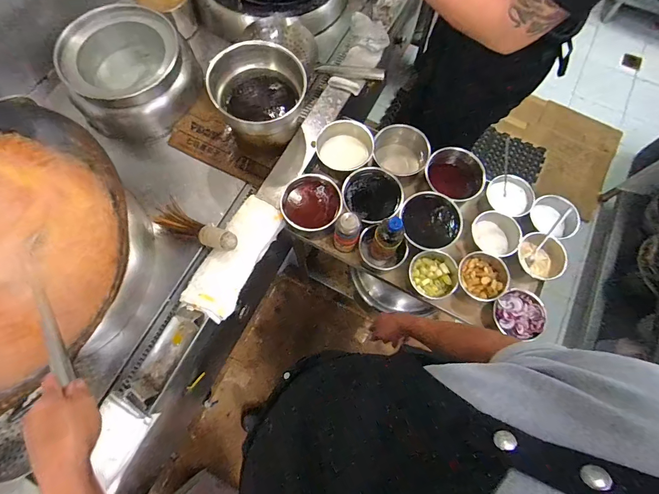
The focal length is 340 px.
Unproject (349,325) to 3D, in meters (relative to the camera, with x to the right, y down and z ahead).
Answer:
(0.101, 0.396, 1.706)

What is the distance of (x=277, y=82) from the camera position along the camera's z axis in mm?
946

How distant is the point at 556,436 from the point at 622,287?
161.3 centimetres

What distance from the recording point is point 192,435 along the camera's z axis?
1517 mm

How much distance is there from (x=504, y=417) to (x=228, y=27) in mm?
1368

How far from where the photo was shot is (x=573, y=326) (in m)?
1.497

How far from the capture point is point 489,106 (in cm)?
120.5

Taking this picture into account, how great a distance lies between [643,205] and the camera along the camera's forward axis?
154.5cm

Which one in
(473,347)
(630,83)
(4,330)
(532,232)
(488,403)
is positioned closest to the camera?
(488,403)

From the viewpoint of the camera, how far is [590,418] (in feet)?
0.759

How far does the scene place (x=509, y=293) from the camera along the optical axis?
83.5 centimetres

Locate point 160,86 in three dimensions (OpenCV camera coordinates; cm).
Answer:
(-50.7, -48.0, 101.7)

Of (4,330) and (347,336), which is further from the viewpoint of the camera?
(347,336)

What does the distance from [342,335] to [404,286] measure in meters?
0.895

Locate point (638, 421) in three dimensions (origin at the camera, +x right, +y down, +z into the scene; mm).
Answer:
(194, 109, 213)

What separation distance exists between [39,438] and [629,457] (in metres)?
0.596

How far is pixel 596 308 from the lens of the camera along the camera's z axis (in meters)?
1.489

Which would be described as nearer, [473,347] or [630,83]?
[473,347]

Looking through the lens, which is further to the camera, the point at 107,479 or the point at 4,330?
the point at 107,479

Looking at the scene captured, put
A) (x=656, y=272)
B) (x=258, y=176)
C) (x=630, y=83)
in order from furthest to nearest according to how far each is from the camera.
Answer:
(x=630, y=83), (x=656, y=272), (x=258, y=176)

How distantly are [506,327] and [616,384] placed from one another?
1.970 ft

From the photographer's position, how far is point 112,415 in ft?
2.498

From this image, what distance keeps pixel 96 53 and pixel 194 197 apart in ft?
1.756
